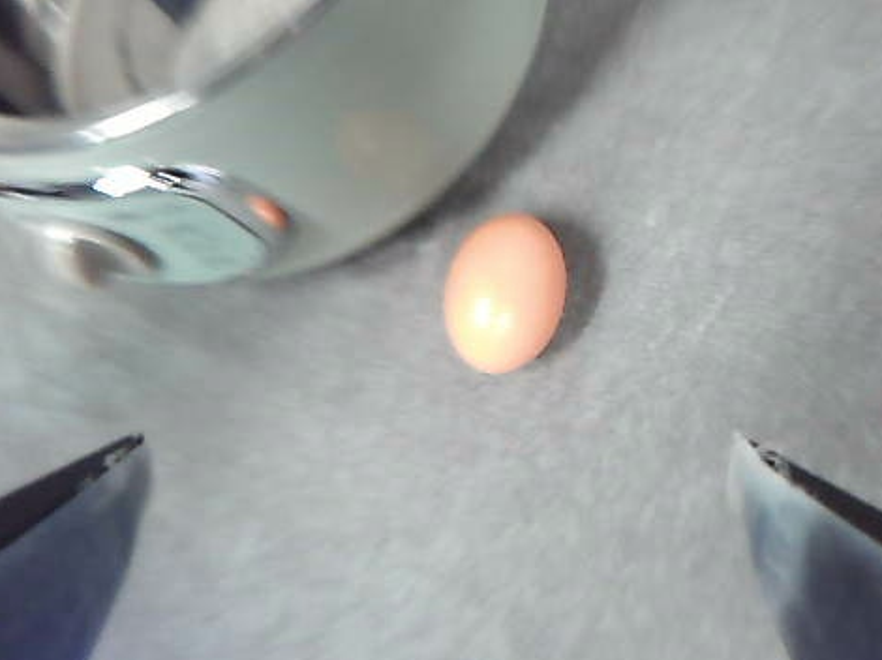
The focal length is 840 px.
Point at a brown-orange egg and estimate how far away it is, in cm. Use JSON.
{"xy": [505, 287], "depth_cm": 29.3}
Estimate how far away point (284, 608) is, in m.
0.32
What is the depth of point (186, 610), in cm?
32.8
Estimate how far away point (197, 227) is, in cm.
27.1
